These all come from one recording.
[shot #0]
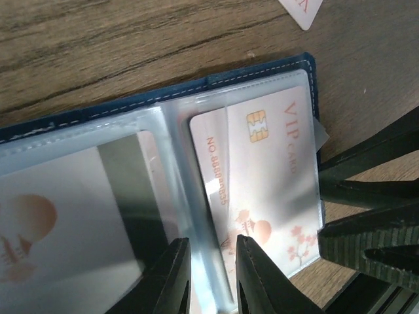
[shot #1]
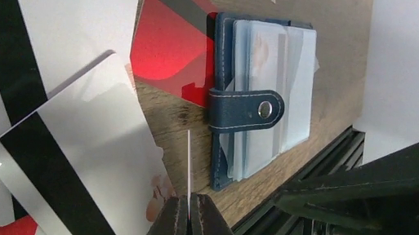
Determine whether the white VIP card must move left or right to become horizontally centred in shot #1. Right.
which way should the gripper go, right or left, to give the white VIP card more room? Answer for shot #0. Left.
